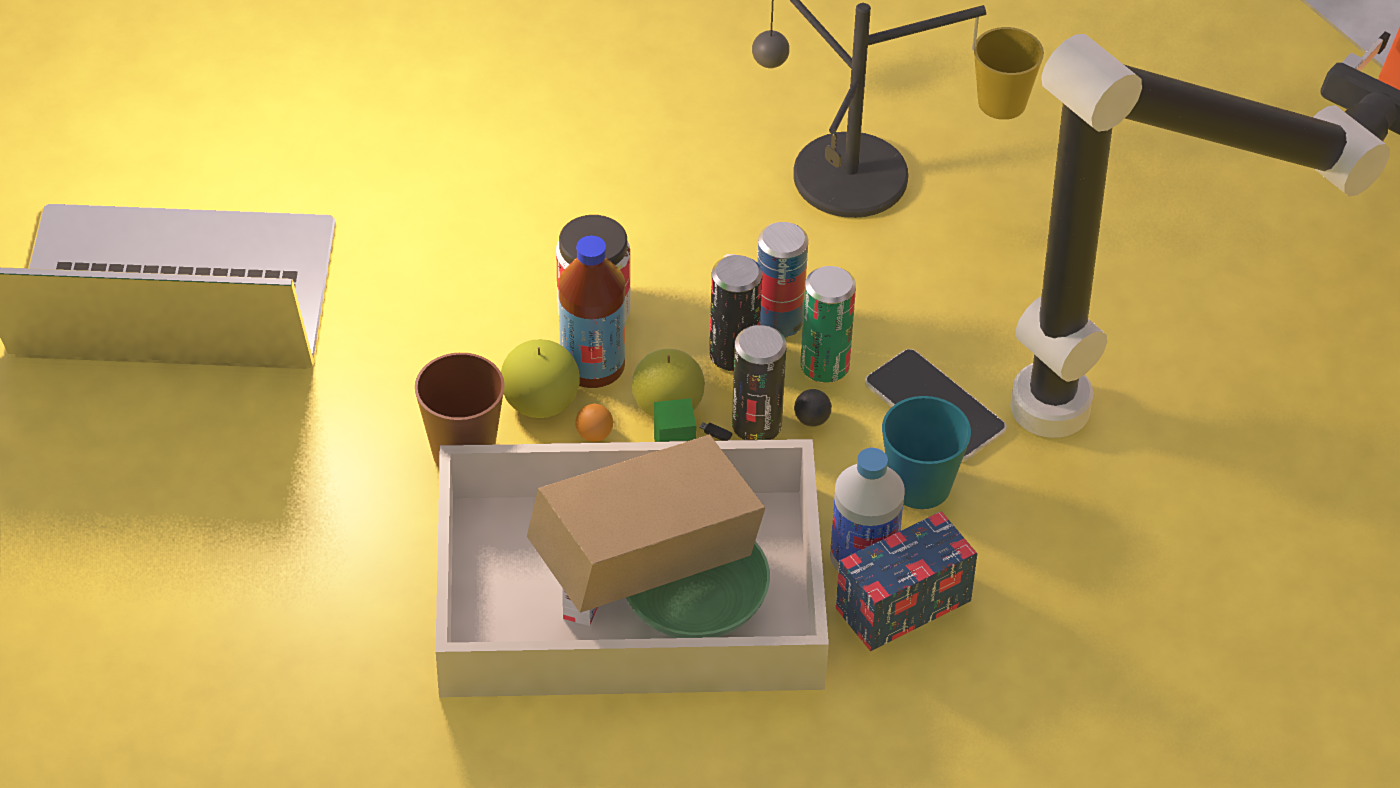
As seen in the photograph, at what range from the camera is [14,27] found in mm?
3770

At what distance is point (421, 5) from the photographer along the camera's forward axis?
149.92 inches

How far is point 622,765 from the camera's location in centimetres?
310.1

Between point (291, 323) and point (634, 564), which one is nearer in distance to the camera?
point (634, 564)

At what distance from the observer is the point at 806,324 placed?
11.068 feet

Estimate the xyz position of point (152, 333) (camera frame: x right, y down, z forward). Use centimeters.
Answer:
(-57.3, -6.3, 335.9)

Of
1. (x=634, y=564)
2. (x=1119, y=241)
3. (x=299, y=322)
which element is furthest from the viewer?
(x=1119, y=241)

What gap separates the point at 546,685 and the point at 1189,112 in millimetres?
836

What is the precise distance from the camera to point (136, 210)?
11.684 ft

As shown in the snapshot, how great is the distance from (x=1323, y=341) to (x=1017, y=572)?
478mm

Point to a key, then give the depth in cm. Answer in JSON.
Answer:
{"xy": [832, 154], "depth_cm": 345.6}

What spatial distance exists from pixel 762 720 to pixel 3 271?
89.0 centimetres

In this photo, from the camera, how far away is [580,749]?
3112 mm

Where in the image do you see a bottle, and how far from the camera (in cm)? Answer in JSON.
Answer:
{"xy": [593, 314], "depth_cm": 333.0}

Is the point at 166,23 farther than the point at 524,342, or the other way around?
the point at 166,23

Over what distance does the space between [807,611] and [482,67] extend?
870mm

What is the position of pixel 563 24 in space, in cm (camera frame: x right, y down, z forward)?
(-16.1, -43.7, 379.1)

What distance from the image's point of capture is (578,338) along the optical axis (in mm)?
3362

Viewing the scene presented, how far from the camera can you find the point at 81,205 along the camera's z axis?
3.565 meters
